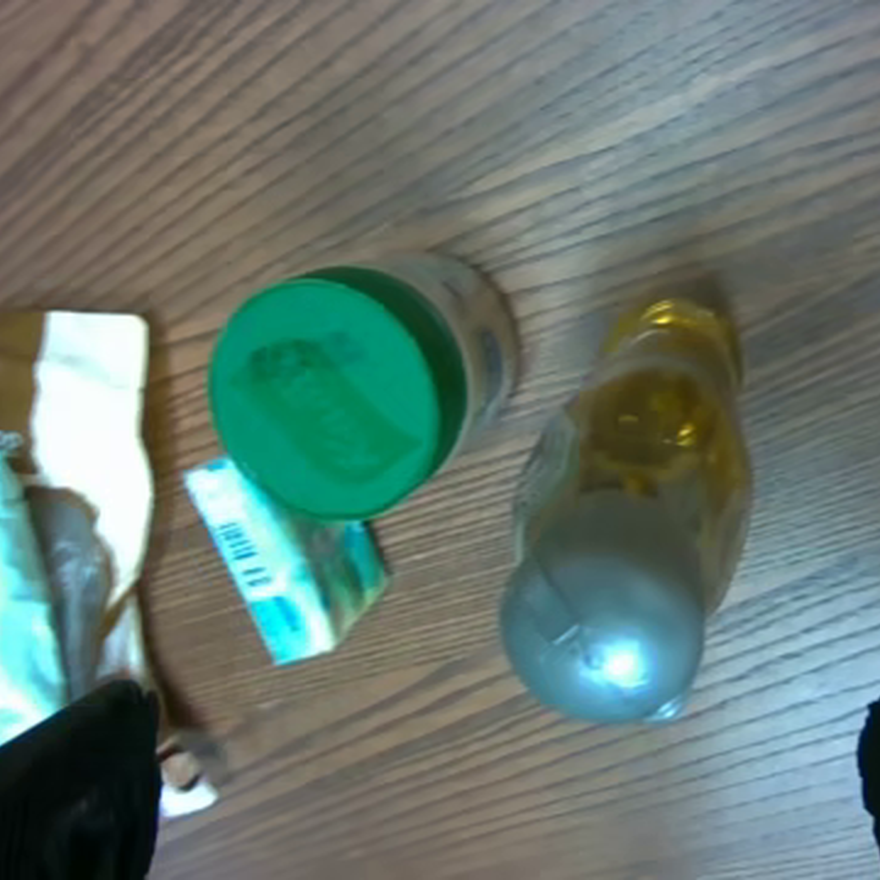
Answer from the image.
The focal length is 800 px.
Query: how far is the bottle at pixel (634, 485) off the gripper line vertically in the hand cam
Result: 10 mm up.
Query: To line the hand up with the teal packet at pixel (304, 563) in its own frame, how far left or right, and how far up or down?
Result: 79 mm to the left, then 79 mm down.
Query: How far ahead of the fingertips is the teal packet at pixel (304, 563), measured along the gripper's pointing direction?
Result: 154 mm.
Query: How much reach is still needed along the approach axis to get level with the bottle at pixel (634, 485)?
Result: 44 mm.
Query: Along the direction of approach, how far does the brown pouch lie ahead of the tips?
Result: 211 mm.
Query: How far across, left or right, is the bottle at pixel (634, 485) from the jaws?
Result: 16 mm to the right.
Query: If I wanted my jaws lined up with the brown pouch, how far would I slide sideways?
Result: 201 mm to the left.
